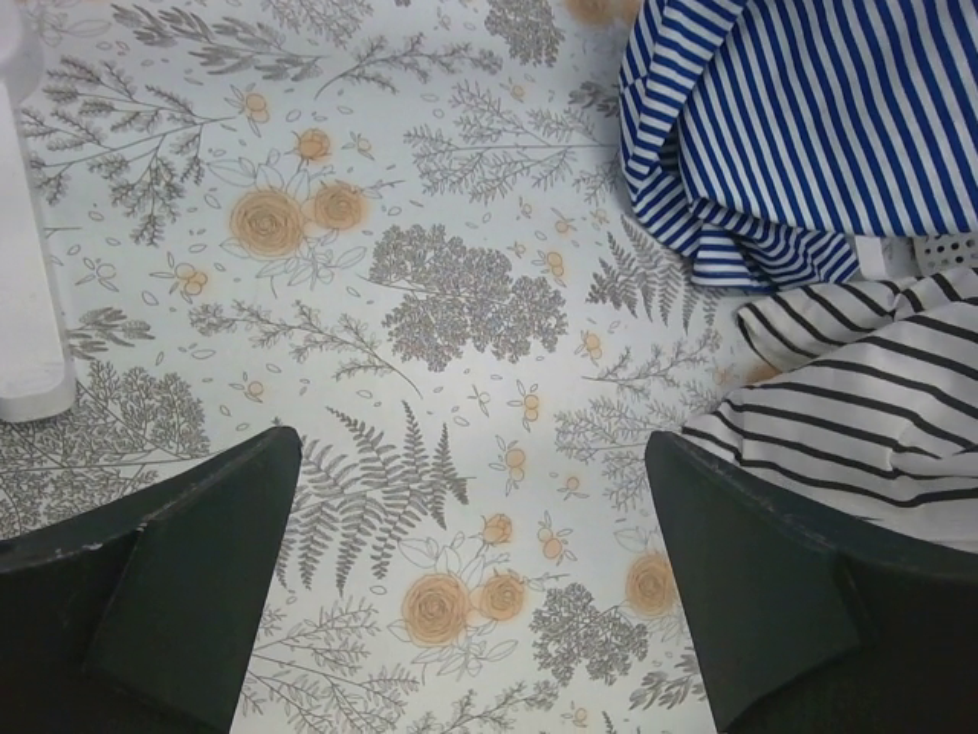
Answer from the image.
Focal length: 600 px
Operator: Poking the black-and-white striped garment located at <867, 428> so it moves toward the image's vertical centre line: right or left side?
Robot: Right.
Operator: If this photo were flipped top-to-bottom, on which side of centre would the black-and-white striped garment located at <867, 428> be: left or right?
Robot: Right.
